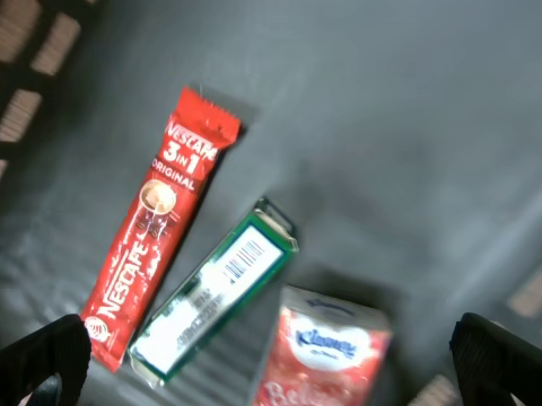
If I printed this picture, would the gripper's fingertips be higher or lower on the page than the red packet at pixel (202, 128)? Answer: lower
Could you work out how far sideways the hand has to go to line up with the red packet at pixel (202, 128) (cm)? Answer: left: 3.3
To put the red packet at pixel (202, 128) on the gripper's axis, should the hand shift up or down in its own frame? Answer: up
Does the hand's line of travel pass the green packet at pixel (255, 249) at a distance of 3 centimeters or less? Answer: yes
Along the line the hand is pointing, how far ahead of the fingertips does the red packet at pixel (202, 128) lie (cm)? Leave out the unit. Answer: 10.2
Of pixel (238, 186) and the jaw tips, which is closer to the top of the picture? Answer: pixel (238, 186)
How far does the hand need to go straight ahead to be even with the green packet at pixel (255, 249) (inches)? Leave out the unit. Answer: 2.6
